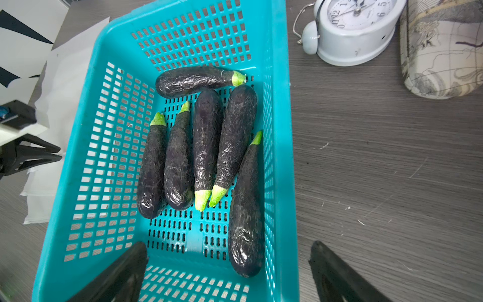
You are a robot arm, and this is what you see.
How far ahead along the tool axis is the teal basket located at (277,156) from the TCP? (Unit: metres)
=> Estimated 0.051 metres.
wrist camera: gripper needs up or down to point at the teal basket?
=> It has to go up to point at the teal basket.
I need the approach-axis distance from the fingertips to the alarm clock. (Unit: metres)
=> About 0.160 metres, forward only.
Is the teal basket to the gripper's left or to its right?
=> Right, no doubt.
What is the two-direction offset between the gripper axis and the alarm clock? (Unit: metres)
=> 0.137 metres to the right and 0.116 metres up, then it's aligned.
